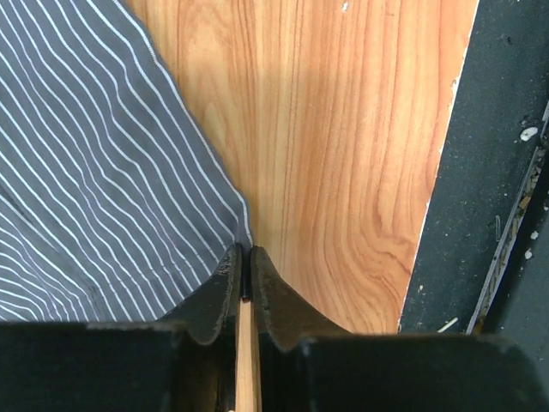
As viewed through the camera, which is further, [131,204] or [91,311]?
[91,311]

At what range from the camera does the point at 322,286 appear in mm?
161

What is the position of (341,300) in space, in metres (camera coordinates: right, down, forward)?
(0.029, 0.041, 0.163)

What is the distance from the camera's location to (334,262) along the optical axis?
155mm

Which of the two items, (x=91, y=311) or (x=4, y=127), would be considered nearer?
(x=4, y=127)

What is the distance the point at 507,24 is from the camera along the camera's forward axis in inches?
5.00

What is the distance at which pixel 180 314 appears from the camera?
8.0cm

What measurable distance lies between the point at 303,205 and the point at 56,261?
4.52 inches

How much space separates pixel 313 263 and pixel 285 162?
46 mm

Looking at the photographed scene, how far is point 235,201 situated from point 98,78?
0.07 meters

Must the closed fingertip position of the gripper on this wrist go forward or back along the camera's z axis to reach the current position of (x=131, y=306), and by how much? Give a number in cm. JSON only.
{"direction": "forward", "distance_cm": 2.2}

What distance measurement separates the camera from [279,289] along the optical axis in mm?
98

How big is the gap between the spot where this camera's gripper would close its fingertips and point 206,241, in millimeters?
19

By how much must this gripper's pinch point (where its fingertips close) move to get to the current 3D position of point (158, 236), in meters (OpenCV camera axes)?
(-0.038, -0.006, 0.005)

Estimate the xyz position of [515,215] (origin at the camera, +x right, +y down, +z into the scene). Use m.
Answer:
(0.099, 0.004, 0.158)

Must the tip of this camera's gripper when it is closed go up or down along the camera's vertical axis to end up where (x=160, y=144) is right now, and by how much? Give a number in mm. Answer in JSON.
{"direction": "up", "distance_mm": 42}

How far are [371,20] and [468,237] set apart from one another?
0.330ft

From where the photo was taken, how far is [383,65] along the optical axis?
0.402 ft

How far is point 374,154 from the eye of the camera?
13.5cm

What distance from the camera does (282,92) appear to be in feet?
0.42

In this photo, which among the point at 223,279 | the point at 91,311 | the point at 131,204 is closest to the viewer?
the point at 223,279

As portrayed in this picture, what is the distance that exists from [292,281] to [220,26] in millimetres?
104

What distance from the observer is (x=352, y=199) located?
143 mm

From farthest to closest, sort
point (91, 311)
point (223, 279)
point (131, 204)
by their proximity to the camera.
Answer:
point (91, 311)
point (131, 204)
point (223, 279)

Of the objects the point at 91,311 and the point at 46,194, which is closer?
the point at 46,194

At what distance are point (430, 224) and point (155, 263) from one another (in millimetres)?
120

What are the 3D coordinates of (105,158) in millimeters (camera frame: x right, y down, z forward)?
(-66, -19, 141)
